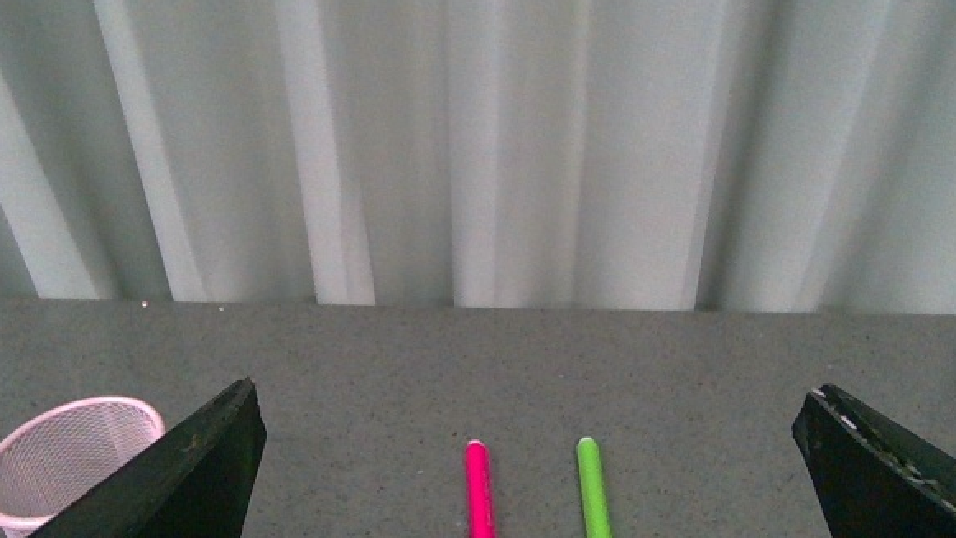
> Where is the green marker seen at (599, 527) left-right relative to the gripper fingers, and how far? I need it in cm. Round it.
Right: 8 centimetres.
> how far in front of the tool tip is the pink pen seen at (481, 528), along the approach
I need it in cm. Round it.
20 centimetres.
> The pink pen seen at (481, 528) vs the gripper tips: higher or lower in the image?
Lower.
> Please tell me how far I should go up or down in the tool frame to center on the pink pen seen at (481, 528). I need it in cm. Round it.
Down: 29 centimetres.
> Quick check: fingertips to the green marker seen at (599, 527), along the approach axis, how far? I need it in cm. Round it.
20 centimetres.
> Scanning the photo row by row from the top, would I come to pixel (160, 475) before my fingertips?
No.
